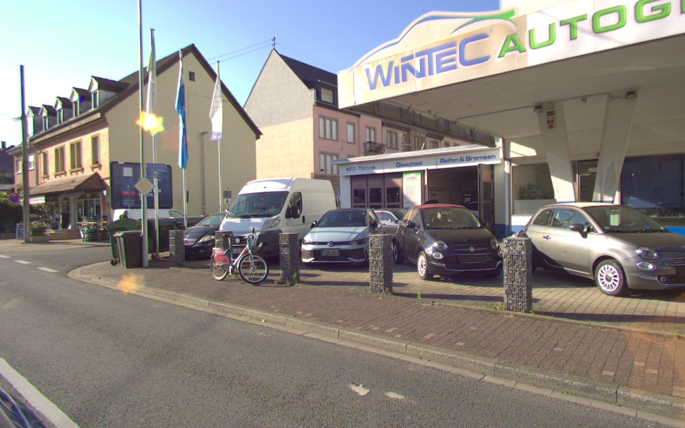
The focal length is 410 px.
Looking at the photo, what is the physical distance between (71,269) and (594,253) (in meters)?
14.7

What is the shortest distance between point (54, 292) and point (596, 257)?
35.0ft

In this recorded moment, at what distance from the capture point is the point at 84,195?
27.8 meters

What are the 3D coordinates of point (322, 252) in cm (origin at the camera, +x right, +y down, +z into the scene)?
(-48, 88, 981)

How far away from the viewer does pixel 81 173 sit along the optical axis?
28.1 meters

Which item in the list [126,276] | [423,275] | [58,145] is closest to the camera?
[423,275]

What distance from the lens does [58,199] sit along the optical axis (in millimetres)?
31232

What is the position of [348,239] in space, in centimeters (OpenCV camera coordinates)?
(16, 58, 983)

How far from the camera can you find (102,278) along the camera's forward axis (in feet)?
34.1

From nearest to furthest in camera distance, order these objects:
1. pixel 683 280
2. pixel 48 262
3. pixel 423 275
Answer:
pixel 683 280 < pixel 423 275 < pixel 48 262

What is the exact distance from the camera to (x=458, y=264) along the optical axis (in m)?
7.79

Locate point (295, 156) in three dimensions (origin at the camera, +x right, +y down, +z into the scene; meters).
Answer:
(-4.53, -5.42, 40.35)

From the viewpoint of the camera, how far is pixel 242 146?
32849mm

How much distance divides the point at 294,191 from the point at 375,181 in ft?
34.0

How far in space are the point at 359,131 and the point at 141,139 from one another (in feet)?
75.6

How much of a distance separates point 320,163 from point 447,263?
32897 mm

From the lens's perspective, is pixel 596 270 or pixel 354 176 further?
pixel 354 176

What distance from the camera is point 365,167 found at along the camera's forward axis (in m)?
21.9

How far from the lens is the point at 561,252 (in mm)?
7635

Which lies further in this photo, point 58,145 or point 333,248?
point 58,145

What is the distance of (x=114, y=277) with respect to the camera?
407 inches

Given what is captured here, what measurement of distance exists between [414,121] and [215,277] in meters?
6.34

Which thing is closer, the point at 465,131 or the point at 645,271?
the point at 645,271
